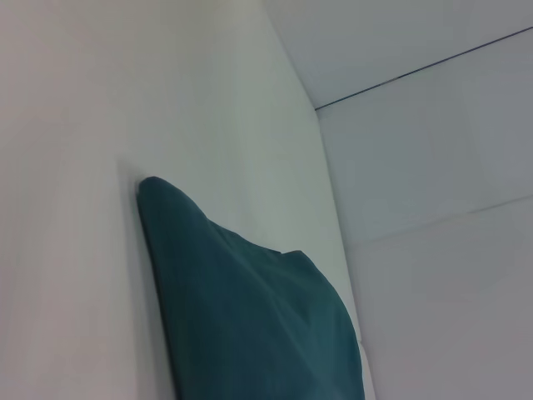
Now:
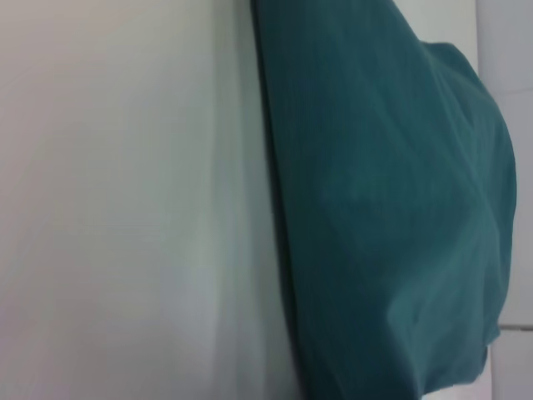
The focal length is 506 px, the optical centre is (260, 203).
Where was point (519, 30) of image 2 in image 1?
[363, 195]
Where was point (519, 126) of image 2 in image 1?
[377, 272]
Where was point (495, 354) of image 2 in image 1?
out of view
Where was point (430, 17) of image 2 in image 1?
[287, 214]
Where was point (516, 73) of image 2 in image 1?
[368, 229]
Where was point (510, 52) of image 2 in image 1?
[360, 213]
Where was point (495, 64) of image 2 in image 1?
[350, 223]
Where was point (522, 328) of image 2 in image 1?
out of view
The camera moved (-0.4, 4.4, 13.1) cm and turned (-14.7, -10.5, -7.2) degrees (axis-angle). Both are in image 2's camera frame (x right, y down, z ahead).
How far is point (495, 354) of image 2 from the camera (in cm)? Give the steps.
In image 1: out of view, so can't triangulate
Depth ≈ 69.7 cm
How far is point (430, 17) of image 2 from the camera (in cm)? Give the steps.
In image 1: (287, 214)
Lens distortion: small
With the camera's turn undone = (287, 214) rotated by (14.7, 10.5, 7.2) degrees = (391, 90)
Shift in y = 90 − 17 = 73 px
Pixels from centre = 90 − 203 = -113 px
Depth = (focal length × move down − pixels from centre × move ahead) ÷ shift = (506 × 4.4 − (-113) × 13.1) ÷ 73 = (2226.4 − (-1480.3)) ÷ 73 = 3706.7 ÷ 73 = 50.8 cm
